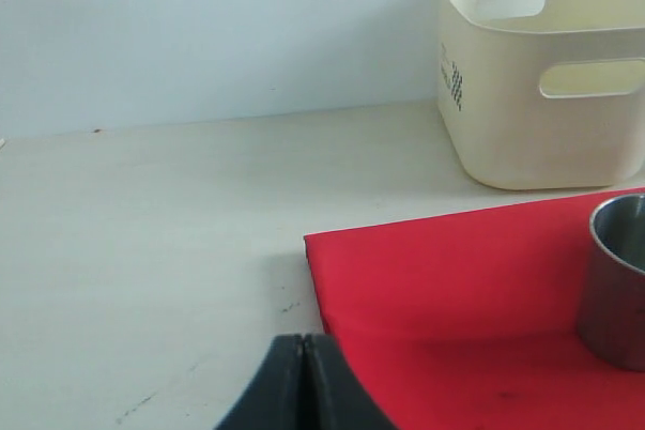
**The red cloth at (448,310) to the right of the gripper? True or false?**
true

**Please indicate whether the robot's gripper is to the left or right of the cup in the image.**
left

